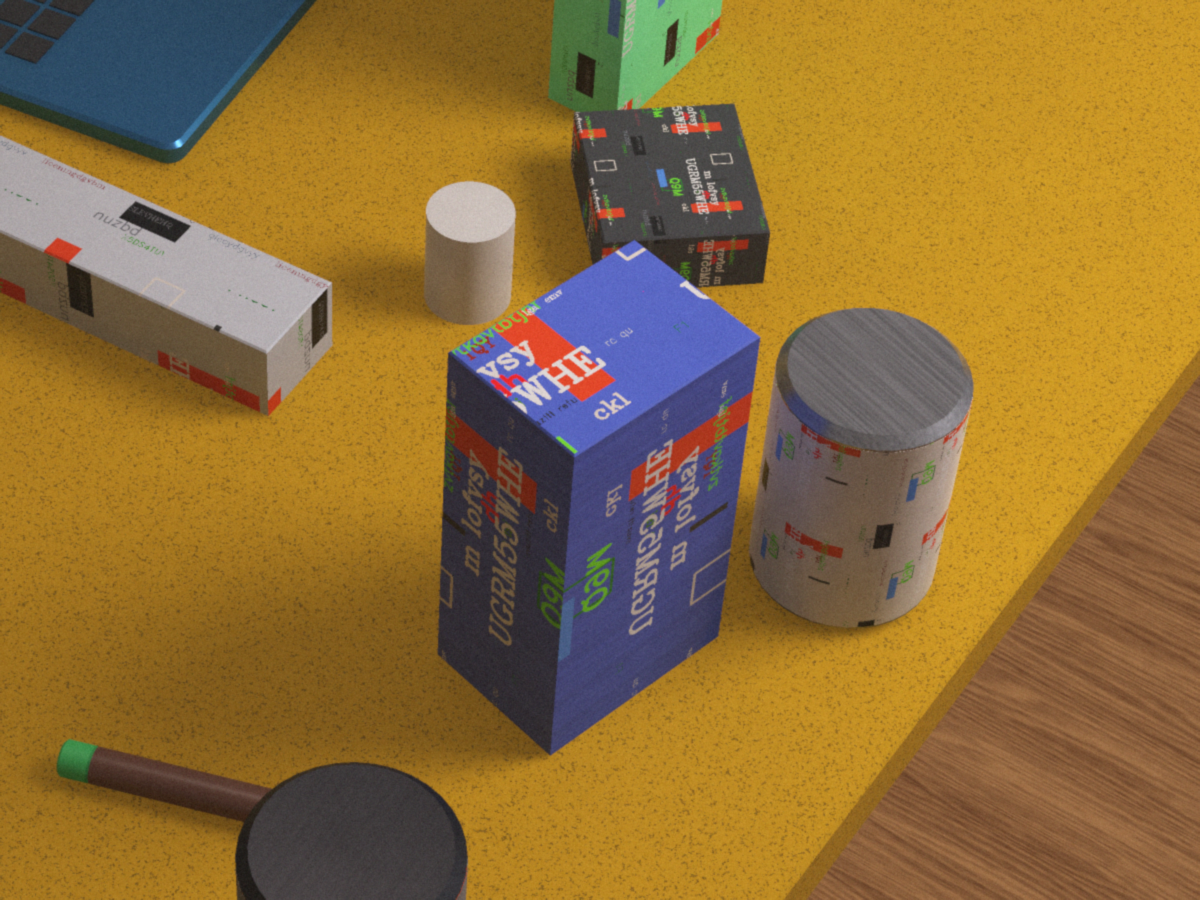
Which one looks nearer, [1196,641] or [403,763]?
[403,763]

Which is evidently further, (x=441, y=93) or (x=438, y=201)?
(x=441, y=93)

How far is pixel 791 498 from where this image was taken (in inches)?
44.78

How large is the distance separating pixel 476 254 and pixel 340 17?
21.5 centimetres

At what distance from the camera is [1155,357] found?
4.242ft

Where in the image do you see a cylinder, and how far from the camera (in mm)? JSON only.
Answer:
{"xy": [469, 252], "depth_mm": 1250}

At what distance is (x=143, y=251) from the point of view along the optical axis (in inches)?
48.99

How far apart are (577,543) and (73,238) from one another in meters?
0.315

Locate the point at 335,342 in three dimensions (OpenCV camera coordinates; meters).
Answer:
(-0.111, -0.045, 1.269)

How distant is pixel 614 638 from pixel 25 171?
350 mm

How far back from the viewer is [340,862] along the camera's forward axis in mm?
958

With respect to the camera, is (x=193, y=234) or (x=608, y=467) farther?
(x=193, y=234)

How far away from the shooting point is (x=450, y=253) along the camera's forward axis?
125.2 cm

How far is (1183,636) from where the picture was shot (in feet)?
6.817

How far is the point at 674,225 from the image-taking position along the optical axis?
4.214 ft

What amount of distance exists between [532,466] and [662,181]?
301 mm

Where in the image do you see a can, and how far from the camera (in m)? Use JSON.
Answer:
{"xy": [858, 466], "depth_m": 1.107}

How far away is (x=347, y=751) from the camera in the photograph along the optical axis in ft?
3.690

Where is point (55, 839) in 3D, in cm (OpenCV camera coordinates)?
(-19.6, 14.0, 109.0)
